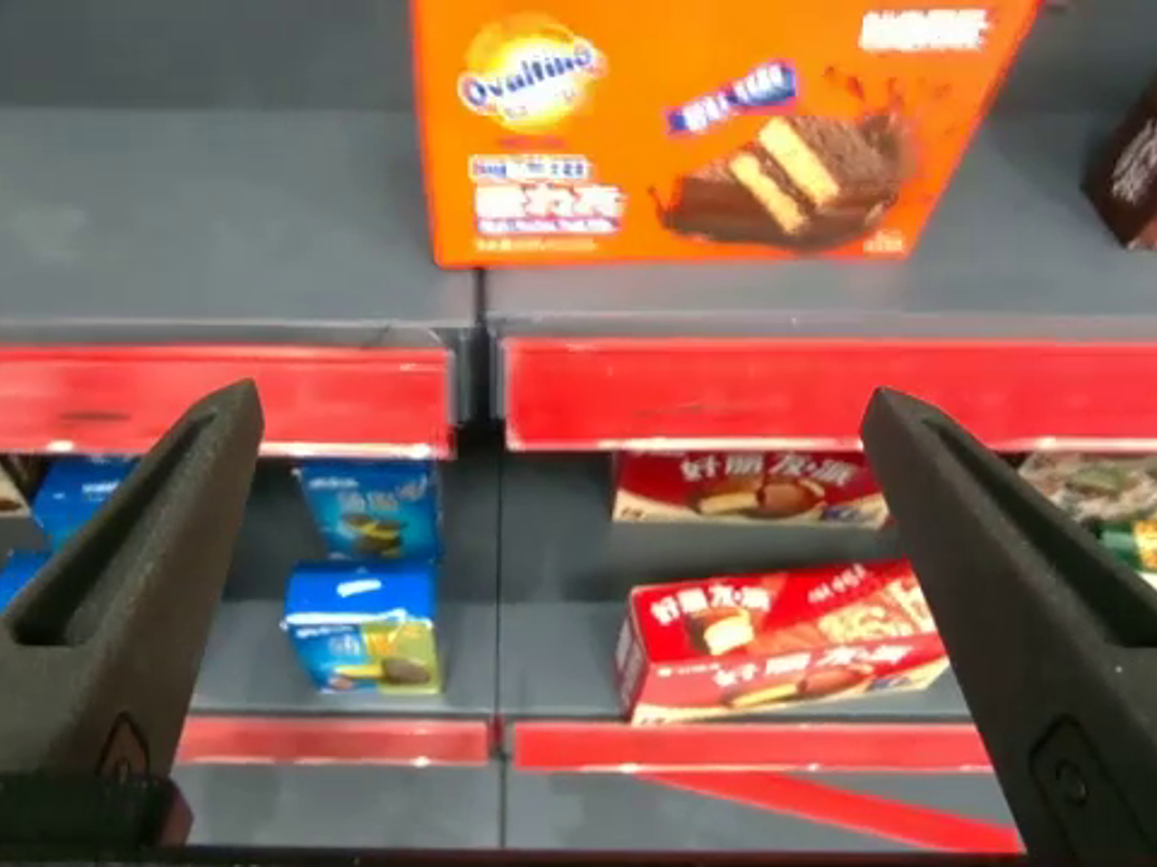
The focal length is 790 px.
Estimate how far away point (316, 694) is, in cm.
56.8
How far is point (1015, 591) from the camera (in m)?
0.09
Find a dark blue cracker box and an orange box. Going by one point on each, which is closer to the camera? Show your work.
Dark blue cracker box: at (357, 622), depth ~ 49.9 cm
Orange box: at (652, 128), depth ~ 24.6 cm
Comparison: 24.6 < 49.9
Closer to the camera: orange box
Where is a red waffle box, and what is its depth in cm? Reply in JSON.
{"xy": [743, 641], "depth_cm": 51.7}
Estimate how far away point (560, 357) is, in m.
0.27
